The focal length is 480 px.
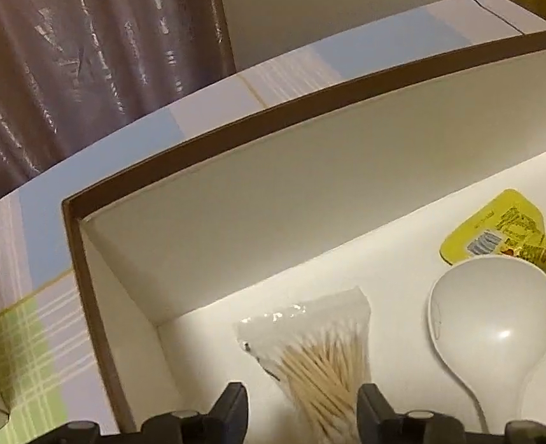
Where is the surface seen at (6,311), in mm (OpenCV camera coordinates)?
(-190, 57, 293)

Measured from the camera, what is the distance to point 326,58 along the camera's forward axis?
1.393ft

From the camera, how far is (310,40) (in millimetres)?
921

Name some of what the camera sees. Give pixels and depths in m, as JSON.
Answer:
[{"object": "brown-rimmed white cardboard box", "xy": [160, 269], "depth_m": 0.235}, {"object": "bagged cotton swabs", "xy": [319, 364], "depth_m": 0.230}]

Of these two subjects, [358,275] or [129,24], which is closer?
[358,275]

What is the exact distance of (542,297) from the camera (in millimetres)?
221

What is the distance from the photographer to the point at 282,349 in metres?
0.241

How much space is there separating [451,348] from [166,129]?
0.281 metres

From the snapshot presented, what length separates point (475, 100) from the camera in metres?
0.243

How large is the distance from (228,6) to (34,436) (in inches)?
46.02

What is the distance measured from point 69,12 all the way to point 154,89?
374 mm

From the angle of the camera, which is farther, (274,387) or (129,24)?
(129,24)

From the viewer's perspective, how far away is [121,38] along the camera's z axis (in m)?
1.182

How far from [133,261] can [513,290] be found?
198mm

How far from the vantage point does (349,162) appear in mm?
238

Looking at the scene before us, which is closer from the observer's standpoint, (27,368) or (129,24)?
(27,368)

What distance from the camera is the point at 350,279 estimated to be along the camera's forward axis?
0.906ft

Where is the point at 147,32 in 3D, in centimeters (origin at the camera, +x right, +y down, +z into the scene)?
(-35.0, -53.0, 121.0)
